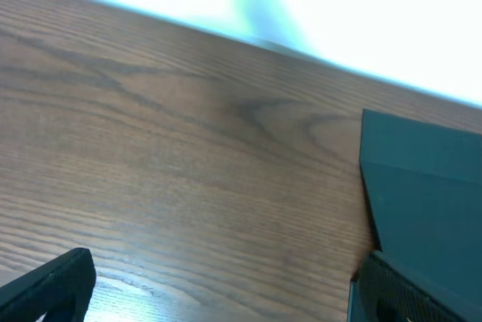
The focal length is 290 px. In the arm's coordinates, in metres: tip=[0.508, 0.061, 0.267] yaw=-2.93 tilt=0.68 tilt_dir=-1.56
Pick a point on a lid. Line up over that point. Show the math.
Lid: at (427, 193)
Spot straight below the gripper: (188, 233)
Offset right in the picture ≈ 0.320 m
Offset up in the picture ≈ 0.053 m
Picture right, in the arm's axes = (cos(yaw), sin(yaw)) = (cos(-2.93), sin(-2.93)) = (-0.978, -0.210)
Picture up, in the arm's axes = (-sin(yaw), cos(yaw)) = (0.210, -0.978)
Move = offset right × picture right + offset up × picture up = 0.320 × (-0.978, -0.210) + 0.053 × (0.210, -0.978) = (-0.302, -0.119) m
New position = tip + move = (0.508, 0.061) + (-0.302, -0.119) = (0.206, -0.058) m
Length of the move = √((-0.302)² + (-0.119)²) = 0.325 m
Already lined up (within 0.02 m)? 0.325 ≥ 0.02, so no
